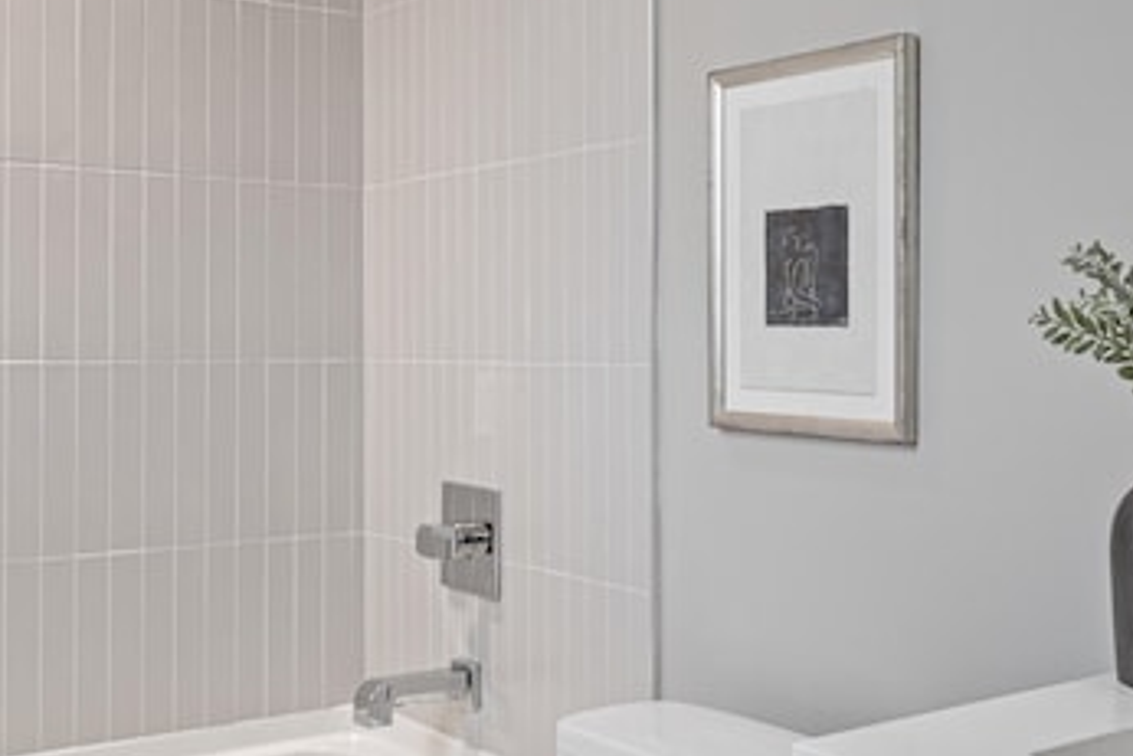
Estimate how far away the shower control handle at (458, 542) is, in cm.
240.2
